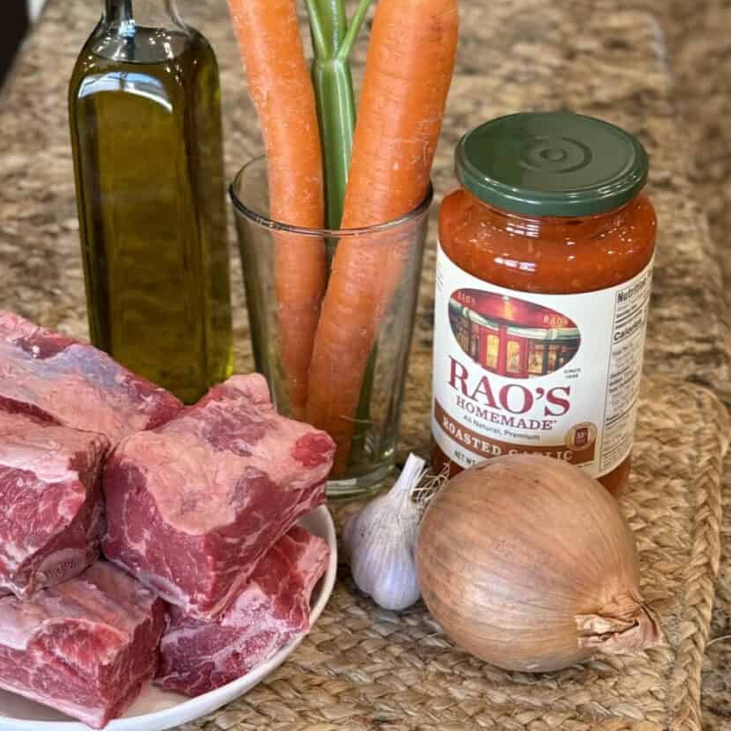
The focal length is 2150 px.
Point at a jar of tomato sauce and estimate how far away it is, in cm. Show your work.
Pixel: (542, 295)
Edges: (532, 452), (556, 112)
Span in pixels = √((556 − 532)² + (452 − 112)²) = 341 px
Actual span ≈ 14.0 cm
Depth = focal length × actual span ÷ span in pixels = 2150 × 14.0 ÷ 341 = 88.3 cm
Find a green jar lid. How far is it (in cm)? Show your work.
Pixel: (551, 164)
Edges: (455, 160), (647, 167)
Span in pixels = √((647 − 455)² + (167 − 160)²) = 192 px
Actual span ≈ 7.9 cm
Depth = focal length × actual span ÷ span in pixels = 2150 × 7.9 ÷ 192 = 88.5 cm
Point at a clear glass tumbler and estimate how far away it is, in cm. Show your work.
Pixel: (356, 344)
Edges: (261, 158), (378, 486)
Span in pixels = √((378 − 261)² + (486 − 158)²) = 348 px
Actual span ≈ 15.7 cm
Depth = focal length × actual span ÷ span in pixels = 2150 × 15.7 ÷ 348 = 97.0 cm
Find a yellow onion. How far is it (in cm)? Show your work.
Pixel: (533, 566)
Edges: (430, 503), (656, 643)
Span in pixels = √((656 − 430)² + (643 − 503)²) = 266 px
Actual span ≈ 10.5 cm
Depth = focal length × actual span ÷ span in pixels = 2150 × 10.5 ÷ 266 = 84.9 cm
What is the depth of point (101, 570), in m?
0.847
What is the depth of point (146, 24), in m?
0.944
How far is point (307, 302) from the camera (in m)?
0.960
